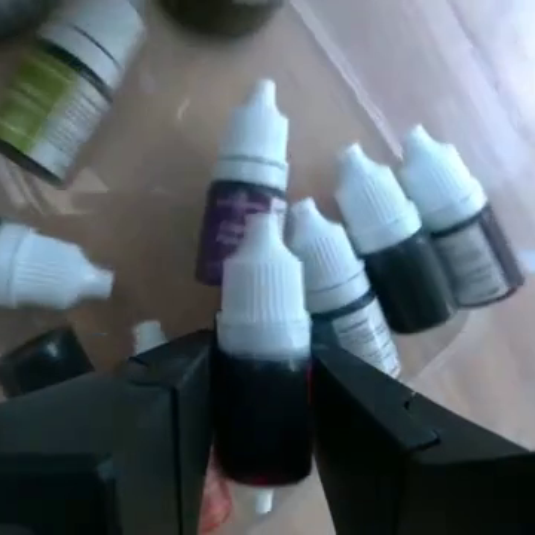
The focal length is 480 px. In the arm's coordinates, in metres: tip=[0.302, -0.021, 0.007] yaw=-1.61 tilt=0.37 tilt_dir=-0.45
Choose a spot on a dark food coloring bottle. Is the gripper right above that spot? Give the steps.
Dark food coloring bottle: at (260, 390)
Where the gripper would land: (263, 350)
Gap right in the picture ≈ -0.005 m
Gap up in the picture ≈ -0.003 m
Picture right, in the arm's axes = (cos(yaw), sin(yaw)) = (cos(-1.61), sin(-1.61)) = (-0.039, -0.999)
Picture up, in the arm's axes = (-sin(yaw), cos(yaw)) = (0.999, -0.039)
Move = gap right × picture right + gap up × picture up = -0.005 × (-0.039, -0.999) + (-0.003) × (0.999, -0.039) = (-0.003, 0.005) m
Goal = tip + move = (0.302, -0.021) + (-0.003, 0.005) = (0.299, -0.016) m
Length of the move = √((-0.003)² + 0.005²) = 0.006 m
Lined up (within 0.02 m)? 0.006 < 0.02, so yes
